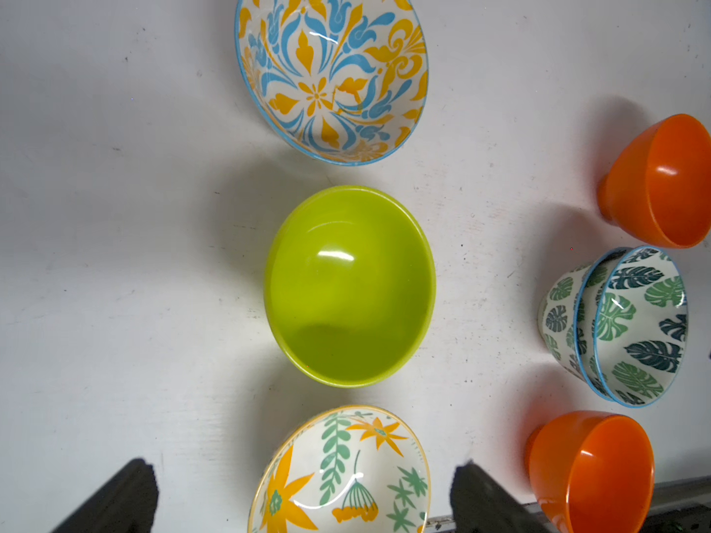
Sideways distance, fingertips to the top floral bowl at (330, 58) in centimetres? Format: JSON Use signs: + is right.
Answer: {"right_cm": 1.6}
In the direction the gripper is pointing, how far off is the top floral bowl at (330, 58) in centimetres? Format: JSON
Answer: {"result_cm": 22.2}
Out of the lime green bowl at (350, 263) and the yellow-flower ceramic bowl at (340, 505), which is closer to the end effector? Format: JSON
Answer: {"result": "lime green bowl"}
